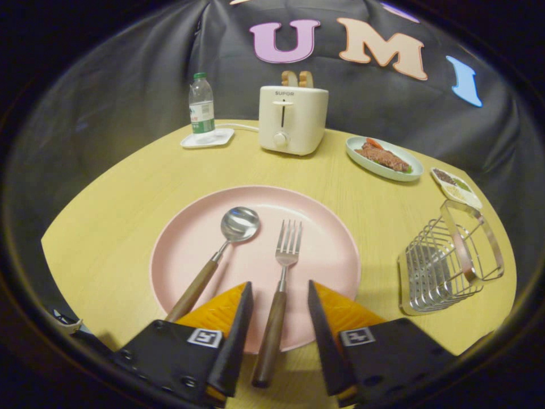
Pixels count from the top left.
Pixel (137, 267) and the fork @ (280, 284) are 18.2 cm apart.
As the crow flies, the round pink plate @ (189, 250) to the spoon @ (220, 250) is 4.3 cm.
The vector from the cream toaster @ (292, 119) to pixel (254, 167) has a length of 13.1 cm.
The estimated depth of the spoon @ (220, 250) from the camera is 18.0 cm.
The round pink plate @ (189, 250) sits 19.1 cm from the camera.
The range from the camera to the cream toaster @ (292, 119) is 31.8 cm.
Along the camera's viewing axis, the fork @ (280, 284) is 15.2 cm out.
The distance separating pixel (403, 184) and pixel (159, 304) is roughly 44.6 cm.
